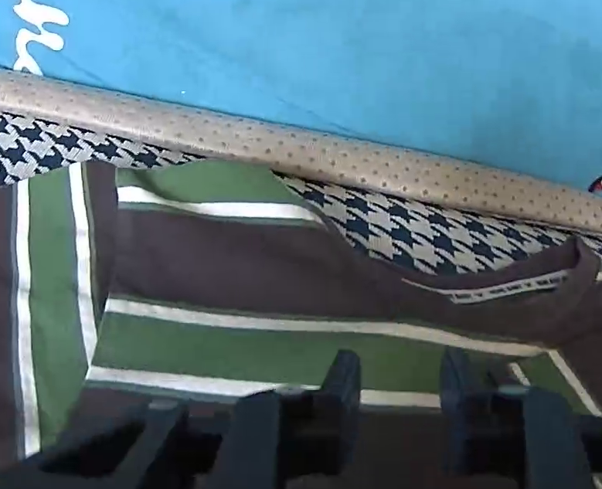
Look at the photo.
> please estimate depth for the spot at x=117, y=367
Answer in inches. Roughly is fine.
Approximately 8 in.
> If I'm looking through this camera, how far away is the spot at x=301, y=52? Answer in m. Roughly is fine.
Its depth is about 0.33 m.
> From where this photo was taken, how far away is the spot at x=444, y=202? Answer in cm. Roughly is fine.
34 cm or so.
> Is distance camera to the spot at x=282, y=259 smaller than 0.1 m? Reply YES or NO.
NO
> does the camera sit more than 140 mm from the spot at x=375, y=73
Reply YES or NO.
YES
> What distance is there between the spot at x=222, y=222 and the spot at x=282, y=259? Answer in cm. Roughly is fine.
Looks like 3 cm.
